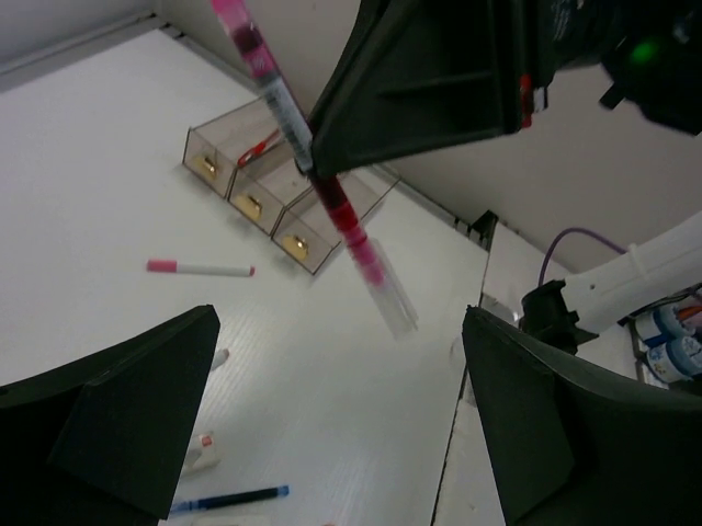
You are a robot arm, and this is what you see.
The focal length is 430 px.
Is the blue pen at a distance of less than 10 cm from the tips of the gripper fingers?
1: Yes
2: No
2

